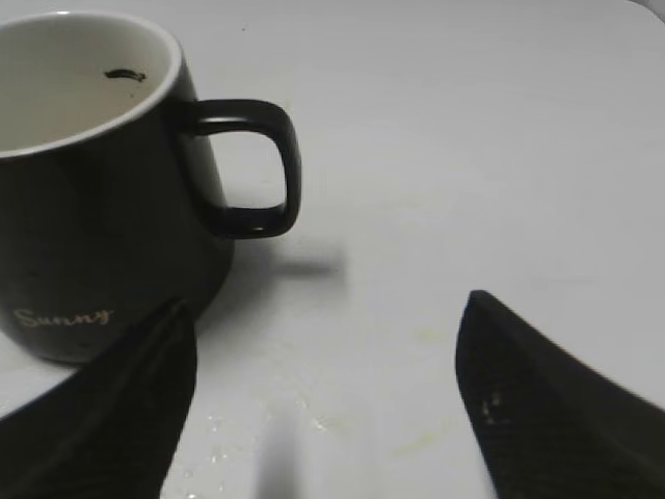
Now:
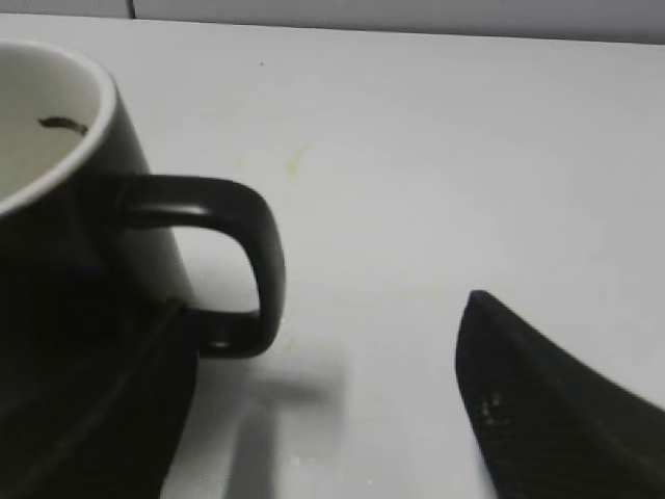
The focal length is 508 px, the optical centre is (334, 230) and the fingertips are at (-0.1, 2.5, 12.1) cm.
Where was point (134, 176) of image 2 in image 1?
[196, 101]
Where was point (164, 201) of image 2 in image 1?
[223, 115]
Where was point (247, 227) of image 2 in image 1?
[279, 130]
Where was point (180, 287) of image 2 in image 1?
[219, 195]
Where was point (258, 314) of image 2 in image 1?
[284, 203]
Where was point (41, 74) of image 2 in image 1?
[109, 36]
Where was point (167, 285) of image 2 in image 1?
[212, 192]
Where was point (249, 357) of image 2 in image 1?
[275, 236]
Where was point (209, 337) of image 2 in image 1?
[249, 224]
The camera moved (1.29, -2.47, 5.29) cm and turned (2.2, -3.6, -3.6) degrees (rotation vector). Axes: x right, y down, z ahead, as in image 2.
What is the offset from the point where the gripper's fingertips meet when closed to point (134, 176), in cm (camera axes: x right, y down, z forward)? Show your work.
In image 1: (196, 101)
Lens distortion: small
With the camera's turn undone = (196, 101) rotated by (-2.2, 3.6, 3.6) degrees = (238, 116)
Parallax in x = 238 - 134 = 104 px
Pixels from centre = 238 - 334 = -96 px
Depth = (focal length * move right - pixels from centre * move ahead) / parallax = (508 * 1.29 - (-96) * 5.29) / 104 = (655.32 - (-507.84)) / 104 = 1163.16 / 104 = 11.2 cm
Right of the camera = (x - centre x) * depth / focal length = (134 - 334) * 11.2 / 508 = -4.4 cm
Down from the camera = (y - centre y) * depth / focal length = (176 - 230) * 11.2 / 508 = -1.2 cm
Offset = (right, down, depth) - fingertips = (-4.4, -1.2, 11.2) - (-0.1, 2.5, 12.1) = (-4.3, -3.7, -0.9) cm
Would closing now pinch that exact spot? no
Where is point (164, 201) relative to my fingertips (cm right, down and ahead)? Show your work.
In image 1: (223, 115)
Lens distortion: small
With the camera's turn undone = (223, 115) rotated by (-2.2, 3.6, 3.6) degrees = (263, 131)
Parallax in x = 263 - 164 = 99 px
Pixels from centre = 263 - 334 = -71 px
Depth = (focal length * move right - pixels from centre * move ahead) / parallax = (508 * 1.29 - (-71) * 5.29) / 99 = (655.32 - (-375.59)) / 99 = 1030.91 / 99 = 10.4 cm
Right of the camera = (x - centre x) * depth / focal length = (164 - 334) * 10.4 / 508 = -3.5 cm
Down from the camera = (y - centre y) * depth / focal length = (201 - 230) * 10.4 / 508 = -0.6 cm
Offset = (right, down, depth) - fingertips = (-3.5, -0.6, 10.4) - (-0.1, 2.5, 12.1) = (-3.4, -3.1, -1.7) cm
Would closing now pinch that exact spot? no
